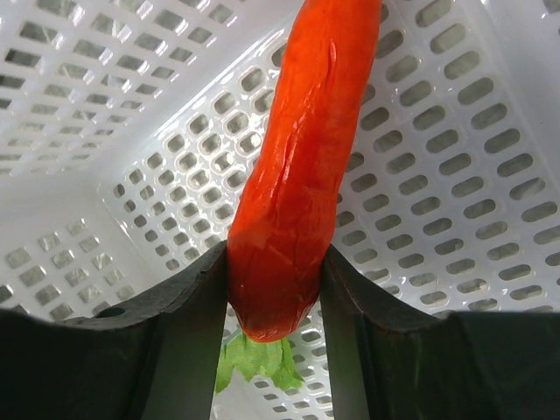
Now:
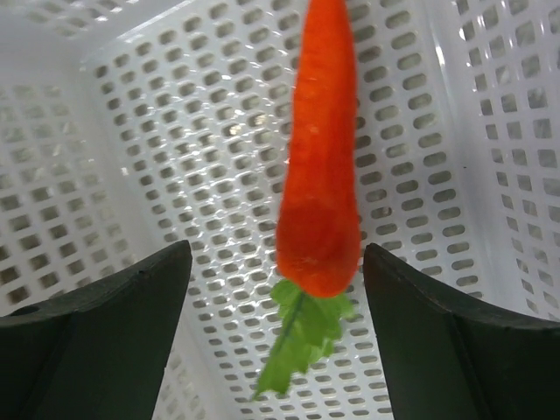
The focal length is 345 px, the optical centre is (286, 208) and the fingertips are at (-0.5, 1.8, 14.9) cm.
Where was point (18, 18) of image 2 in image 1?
[22, 177]
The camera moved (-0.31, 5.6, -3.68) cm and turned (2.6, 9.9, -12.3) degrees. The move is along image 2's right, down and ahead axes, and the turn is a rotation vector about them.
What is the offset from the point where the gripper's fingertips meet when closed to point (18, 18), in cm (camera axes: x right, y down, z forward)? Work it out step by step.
Same point in image 1: (22, 177)
Lens distortion: small
Without the rotation = (22, 177) rotated by (-2.6, -9.9, 12.3) degrees = (-71, 117)
Shift in y = 117 − 18 = 99 px
Pixels from centre = 117 − 208 = -91 px
Depth = (focal length × move down − pixels from centre × move ahead) / shift = (345 × 5.6 − (-91) × (-3.68)) / 99 = (1932 − 334.88) / 99 = 1597.12 / 99 = 16.1 cm
Right of the camera = (x − centre x) × depth / focal length = (18 − 286) × 16.1 / 345 = -12.5 cm
Down from the camera = (y − centre y) × depth / focal length = (18 − 208) × 16.1 / 345 = -8.9 cm
Offset = (right, down, depth) − fingertips = (-12.5, -8.9, 16.1) − (-0.5, 1.8, 14.9) = (-12.0, -10.7, 1.2) cm
Would closing now pinch that exact spot? no
